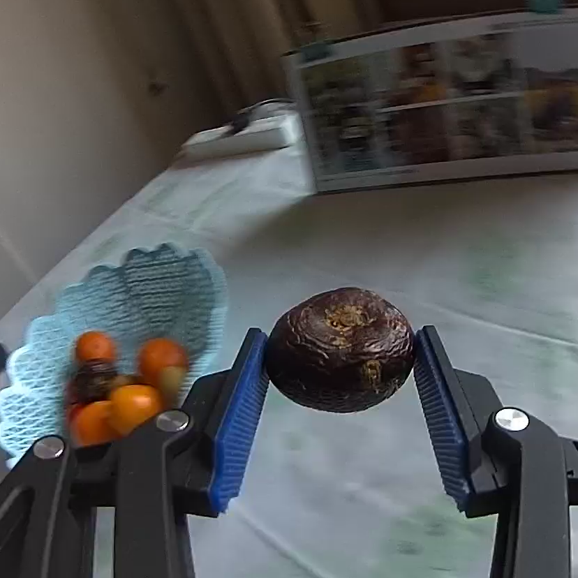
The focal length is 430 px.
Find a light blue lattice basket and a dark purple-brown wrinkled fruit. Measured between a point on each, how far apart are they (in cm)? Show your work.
Light blue lattice basket: at (169, 290), depth ≈ 33.1 cm
Dark purple-brown wrinkled fruit: at (343, 349), depth ≈ 10.6 cm
Gap across the image ≈ 14.4 cm
Depth gap = 33.1 - 10.6 = 22.5 cm
Total distance = sqrt(gap across the image^2 + depth gap^2) = sqrt(14.4^2 + 22.5^2) = 26.7 cm
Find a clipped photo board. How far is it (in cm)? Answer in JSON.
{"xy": [498, 94], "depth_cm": 33.3}
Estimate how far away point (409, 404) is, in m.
0.221
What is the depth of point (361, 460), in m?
0.202
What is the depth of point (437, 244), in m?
0.319
